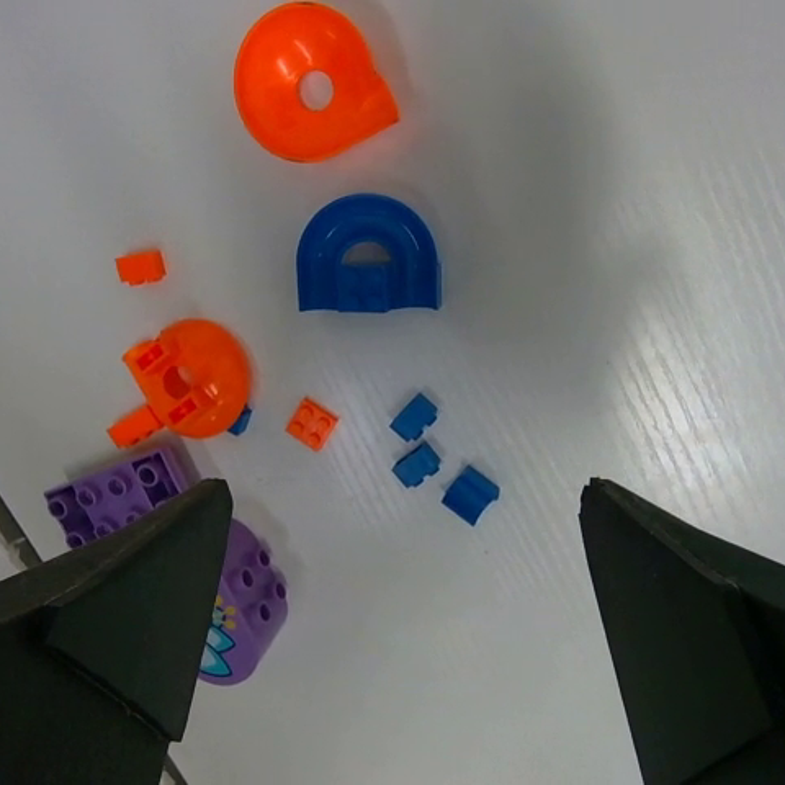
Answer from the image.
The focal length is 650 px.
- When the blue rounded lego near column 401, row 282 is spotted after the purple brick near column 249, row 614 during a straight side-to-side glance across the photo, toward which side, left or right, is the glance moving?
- right
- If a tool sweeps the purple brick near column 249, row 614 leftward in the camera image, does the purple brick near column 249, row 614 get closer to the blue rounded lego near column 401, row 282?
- no
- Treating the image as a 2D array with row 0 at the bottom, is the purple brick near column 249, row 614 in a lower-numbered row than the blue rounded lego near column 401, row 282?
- yes
